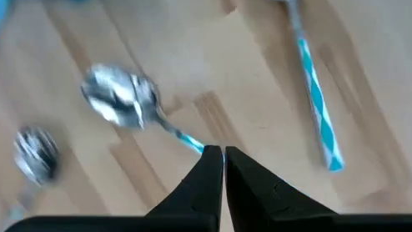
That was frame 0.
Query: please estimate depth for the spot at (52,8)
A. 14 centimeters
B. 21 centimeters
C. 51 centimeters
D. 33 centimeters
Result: B
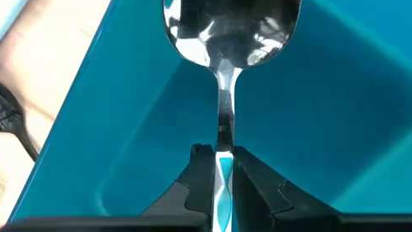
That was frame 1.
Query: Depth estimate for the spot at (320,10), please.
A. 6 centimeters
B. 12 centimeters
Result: B
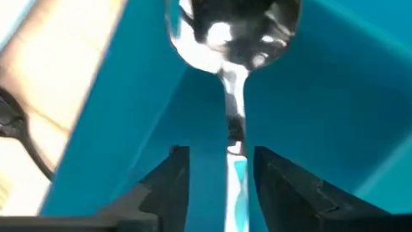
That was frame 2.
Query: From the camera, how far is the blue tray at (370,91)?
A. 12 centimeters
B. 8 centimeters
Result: A
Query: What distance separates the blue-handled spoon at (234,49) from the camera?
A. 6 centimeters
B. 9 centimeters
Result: B
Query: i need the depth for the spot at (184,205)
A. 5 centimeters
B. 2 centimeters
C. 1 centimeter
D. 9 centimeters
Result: D
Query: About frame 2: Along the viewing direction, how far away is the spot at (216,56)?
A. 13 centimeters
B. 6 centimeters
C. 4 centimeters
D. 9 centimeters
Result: D
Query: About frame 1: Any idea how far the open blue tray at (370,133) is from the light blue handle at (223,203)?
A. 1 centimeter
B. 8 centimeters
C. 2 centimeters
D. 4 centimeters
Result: B
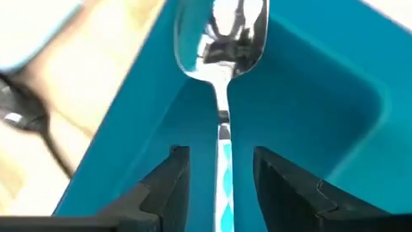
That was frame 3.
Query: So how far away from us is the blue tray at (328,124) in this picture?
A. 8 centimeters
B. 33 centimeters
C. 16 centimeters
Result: C
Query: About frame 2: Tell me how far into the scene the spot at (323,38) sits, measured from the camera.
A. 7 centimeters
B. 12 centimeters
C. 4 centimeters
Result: B
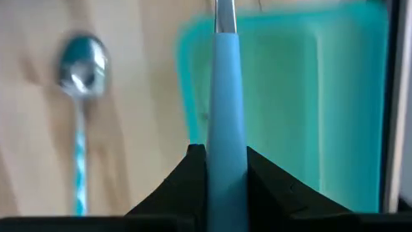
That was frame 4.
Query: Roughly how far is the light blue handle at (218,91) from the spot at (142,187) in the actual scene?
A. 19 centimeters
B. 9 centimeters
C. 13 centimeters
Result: A
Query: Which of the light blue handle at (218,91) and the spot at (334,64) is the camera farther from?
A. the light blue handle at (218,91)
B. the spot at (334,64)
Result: B
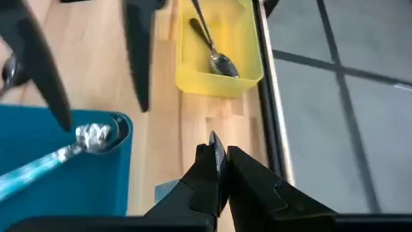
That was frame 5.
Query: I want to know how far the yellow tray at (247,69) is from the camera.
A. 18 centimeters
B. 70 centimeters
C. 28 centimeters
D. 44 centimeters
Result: D
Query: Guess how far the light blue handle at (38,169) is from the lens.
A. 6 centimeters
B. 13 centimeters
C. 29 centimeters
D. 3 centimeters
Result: C
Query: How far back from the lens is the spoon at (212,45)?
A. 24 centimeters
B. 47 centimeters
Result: B
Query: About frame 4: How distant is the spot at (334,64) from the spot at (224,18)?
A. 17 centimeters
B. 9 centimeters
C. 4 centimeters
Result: A
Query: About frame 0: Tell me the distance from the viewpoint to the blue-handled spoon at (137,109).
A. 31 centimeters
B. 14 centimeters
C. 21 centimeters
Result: C
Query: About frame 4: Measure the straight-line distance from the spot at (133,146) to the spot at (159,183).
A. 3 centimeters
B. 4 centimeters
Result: B
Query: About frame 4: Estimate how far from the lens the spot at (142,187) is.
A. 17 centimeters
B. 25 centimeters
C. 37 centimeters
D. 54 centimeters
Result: B
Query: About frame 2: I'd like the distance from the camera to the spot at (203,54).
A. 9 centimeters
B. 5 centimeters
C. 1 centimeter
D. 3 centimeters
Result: A
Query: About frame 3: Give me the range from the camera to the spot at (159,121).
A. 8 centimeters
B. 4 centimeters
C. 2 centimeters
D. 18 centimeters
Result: D
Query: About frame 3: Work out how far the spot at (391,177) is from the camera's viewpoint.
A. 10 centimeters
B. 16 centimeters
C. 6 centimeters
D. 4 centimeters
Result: B
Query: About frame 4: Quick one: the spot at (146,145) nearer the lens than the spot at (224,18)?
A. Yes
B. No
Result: B
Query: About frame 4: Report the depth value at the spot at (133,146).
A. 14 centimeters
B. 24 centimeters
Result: B
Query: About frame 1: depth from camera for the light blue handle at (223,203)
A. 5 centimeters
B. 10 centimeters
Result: B
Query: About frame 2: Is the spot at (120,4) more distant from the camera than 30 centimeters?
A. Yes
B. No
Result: B
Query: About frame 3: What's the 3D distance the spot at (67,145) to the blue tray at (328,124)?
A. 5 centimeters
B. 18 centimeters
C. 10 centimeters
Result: B
